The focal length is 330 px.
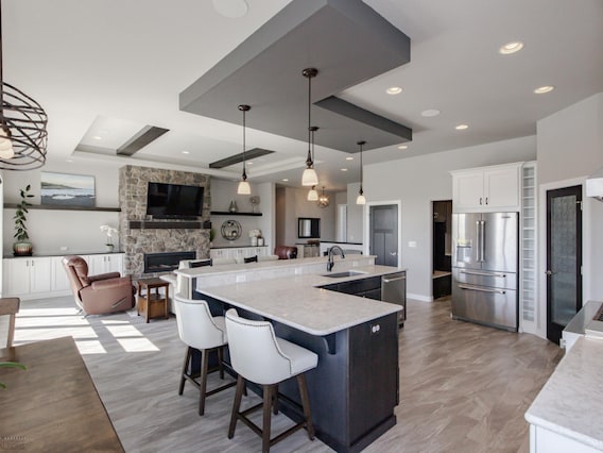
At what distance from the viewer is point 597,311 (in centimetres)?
226

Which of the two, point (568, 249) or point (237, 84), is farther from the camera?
point (568, 249)

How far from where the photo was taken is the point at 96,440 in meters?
1.11

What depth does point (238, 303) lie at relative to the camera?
2591mm

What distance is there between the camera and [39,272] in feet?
21.4

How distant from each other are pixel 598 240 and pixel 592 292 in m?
0.57

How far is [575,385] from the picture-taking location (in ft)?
4.03

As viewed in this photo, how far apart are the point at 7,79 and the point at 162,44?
1.77 metres

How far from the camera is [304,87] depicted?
3016mm

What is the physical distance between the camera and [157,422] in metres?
2.47

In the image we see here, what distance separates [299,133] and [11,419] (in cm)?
401

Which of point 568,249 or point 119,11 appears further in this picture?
point 568,249

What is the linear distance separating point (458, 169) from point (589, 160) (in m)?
2.10

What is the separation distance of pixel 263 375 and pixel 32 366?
47.5 inches

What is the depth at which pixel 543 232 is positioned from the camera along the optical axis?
14.2 feet

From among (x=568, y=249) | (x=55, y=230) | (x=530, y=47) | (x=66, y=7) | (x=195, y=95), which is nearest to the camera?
(x=66, y=7)

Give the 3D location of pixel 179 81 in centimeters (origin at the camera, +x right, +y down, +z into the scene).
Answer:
(-120, -143, 322)

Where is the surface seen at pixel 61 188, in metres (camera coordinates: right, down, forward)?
(-5.33, -0.84, 7.28)

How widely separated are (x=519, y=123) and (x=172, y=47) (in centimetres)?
448

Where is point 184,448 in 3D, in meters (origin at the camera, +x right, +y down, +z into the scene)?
(-0.79, 1.49, 2.20)

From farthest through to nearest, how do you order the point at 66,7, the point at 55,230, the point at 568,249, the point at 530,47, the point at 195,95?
1. the point at 55,230
2. the point at 568,249
3. the point at 195,95
4. the point at 530,47
5. the point at 66,7

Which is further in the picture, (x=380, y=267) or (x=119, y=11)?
(x=380, y=267)

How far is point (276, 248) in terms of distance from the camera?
30.3 ft
